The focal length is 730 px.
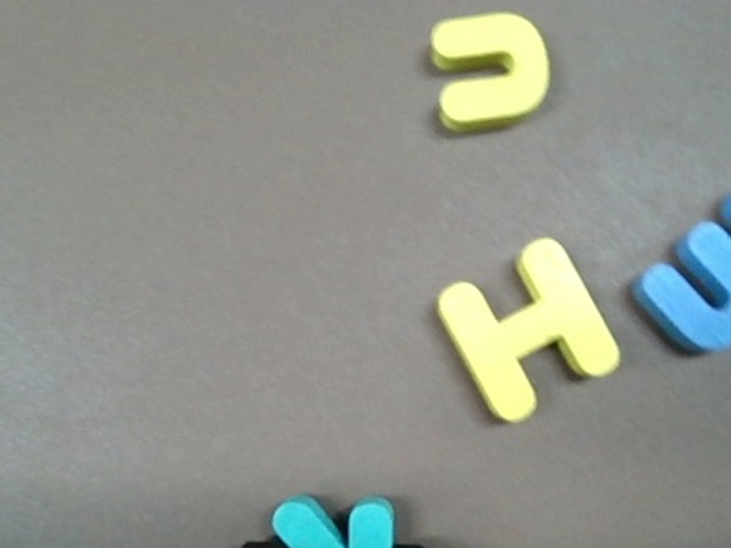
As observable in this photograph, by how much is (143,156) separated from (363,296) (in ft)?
0.200

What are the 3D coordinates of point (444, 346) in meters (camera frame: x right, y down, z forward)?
(0.018, 0.016, 0.161)

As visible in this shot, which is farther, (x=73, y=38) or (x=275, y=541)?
(x=73, y=38)

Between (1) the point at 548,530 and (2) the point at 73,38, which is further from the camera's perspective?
(2) the point at 73,38

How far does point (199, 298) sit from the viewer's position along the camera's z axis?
16.5 cm

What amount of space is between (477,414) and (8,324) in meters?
0.109

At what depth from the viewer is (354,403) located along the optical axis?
6.29 inches

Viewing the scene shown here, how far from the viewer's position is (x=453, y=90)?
162mm

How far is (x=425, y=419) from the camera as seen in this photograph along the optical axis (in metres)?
0.159

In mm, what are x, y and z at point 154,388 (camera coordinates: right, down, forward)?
(-48, 26, 162)

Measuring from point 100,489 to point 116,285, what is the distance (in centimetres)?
4.6

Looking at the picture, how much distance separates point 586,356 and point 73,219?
11.9 cm

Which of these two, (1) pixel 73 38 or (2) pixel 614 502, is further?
(1) pixel 73 38

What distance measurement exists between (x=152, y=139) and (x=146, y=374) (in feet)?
0.179

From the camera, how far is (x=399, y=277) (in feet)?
0.537

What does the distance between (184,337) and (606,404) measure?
0.314ft

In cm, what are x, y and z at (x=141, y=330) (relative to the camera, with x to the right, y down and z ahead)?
(-5.1, 1.3, 16.5)

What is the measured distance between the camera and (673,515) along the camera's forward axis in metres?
0.153

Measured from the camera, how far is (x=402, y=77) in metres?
0.171

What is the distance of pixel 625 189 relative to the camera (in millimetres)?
165

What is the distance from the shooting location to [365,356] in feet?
0.529
